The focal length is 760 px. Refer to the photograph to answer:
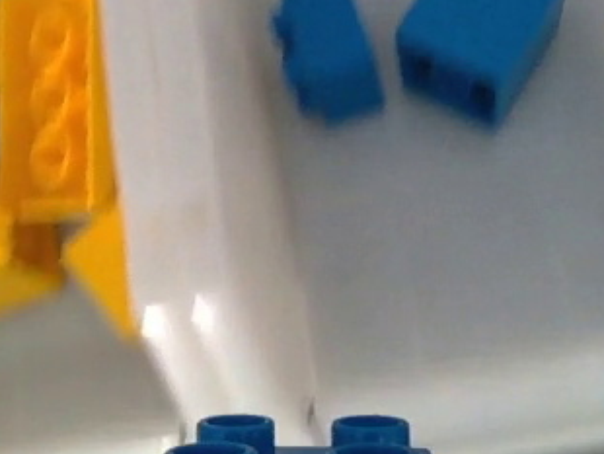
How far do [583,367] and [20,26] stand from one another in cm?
16.9

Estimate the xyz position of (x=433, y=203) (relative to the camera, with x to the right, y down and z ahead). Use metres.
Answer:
(0.038, -0.007, 0.218)

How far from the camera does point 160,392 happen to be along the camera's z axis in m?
0.221

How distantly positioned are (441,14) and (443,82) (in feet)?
0.063

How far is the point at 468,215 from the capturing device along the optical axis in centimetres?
21.5

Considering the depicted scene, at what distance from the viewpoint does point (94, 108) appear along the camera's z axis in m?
0.200

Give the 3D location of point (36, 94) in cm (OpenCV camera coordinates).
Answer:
(-7.2, -3.6, 20.6)

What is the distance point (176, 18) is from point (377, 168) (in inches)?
3.31

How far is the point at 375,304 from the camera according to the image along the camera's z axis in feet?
0.702

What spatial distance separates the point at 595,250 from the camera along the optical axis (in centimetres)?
20.5

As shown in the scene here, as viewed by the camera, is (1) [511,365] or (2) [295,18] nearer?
(1) [511,365]

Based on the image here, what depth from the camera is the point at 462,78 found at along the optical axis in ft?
0.671

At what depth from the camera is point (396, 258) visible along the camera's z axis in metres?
0.216

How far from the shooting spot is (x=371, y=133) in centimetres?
22.8

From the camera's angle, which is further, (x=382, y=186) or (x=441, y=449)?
(x=382, y=186)

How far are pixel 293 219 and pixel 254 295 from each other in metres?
0.071

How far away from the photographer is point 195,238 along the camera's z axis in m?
0.146

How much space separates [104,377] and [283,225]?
7.1cm

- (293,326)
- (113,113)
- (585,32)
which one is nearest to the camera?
(113,113)

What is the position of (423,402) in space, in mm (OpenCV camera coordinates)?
(26, 37, 161)

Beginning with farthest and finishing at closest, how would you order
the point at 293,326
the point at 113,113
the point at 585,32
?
the point at 585,32 > the point at 293,326 > the point at 113,113

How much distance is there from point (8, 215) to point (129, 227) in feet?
0.221

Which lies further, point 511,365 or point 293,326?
point 293,326
